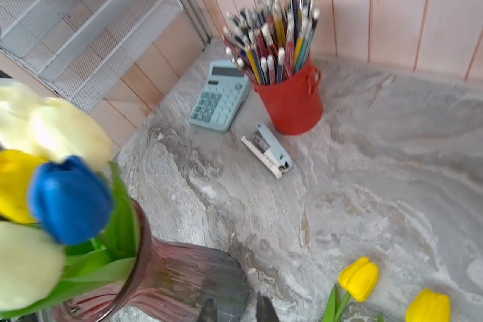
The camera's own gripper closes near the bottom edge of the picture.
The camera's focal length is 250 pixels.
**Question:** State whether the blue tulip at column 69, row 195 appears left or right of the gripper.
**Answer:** Left.

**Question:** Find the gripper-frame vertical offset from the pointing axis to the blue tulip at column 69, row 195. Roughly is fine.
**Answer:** 3cm up.

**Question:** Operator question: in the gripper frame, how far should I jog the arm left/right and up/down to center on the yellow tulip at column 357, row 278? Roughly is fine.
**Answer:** 13cm to the right and 14cm down.

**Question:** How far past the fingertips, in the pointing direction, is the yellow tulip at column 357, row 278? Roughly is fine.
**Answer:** 14cm.

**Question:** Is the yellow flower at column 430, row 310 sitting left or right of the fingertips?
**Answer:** Right.

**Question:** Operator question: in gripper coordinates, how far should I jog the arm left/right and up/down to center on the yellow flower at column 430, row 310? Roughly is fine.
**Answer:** 18cm to the right and 13cm down.

